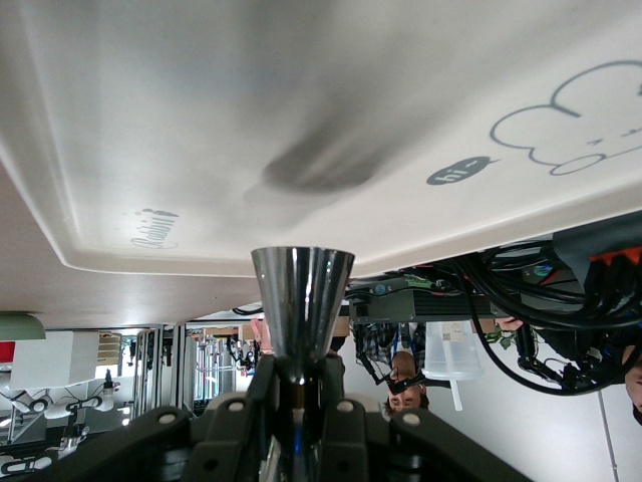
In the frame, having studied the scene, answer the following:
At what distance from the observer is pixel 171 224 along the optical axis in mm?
200

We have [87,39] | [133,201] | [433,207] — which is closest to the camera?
[87,39]

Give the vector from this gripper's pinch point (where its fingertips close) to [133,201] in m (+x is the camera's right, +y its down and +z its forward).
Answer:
(-0.071, -0.081, 0.000)

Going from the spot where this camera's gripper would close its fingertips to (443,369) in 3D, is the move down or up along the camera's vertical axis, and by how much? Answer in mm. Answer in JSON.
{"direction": "down", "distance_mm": 174}

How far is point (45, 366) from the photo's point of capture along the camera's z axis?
2005 mm

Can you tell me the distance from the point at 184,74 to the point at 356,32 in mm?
39

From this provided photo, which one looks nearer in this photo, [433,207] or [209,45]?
[209,45]

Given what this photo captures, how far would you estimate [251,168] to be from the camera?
13.7cm

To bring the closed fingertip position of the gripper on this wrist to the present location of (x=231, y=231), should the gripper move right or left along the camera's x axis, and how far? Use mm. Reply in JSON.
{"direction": "left", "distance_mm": 43}

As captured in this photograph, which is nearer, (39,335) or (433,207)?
(433,207)

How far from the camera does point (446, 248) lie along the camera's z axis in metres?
0.25

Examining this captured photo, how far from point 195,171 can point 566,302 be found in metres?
0.29

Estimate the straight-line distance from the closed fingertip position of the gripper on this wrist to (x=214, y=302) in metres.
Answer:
0.59

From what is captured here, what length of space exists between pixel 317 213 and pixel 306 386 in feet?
0.29

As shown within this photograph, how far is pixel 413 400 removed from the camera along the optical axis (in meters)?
1.77

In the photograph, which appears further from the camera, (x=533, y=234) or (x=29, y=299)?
(x=29, y=299)

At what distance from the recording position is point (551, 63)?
0.289ft

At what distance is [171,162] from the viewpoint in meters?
0.13

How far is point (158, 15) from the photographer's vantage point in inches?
2.72

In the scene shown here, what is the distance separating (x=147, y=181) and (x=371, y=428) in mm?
115

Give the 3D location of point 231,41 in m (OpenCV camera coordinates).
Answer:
(-0.018, -0.040, 0.077)

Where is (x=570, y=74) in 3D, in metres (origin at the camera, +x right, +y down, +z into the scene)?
(0.059, -0.041, 0.093)

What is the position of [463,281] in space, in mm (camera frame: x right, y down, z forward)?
(118, 31, 328)

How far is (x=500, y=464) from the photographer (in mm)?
92

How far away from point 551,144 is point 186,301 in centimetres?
63.6

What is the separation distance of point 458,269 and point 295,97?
263 millimetres

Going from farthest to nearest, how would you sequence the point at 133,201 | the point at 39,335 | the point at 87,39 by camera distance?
the point at 39,335 > the point at 133,201 > the point at 87,39
